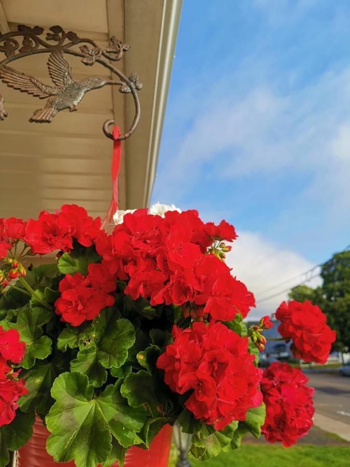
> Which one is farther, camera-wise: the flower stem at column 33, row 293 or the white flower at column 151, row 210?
the white flower
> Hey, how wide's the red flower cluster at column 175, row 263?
4.5 inches
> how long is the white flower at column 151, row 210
3.9 inches
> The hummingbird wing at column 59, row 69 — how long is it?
2.2 inches
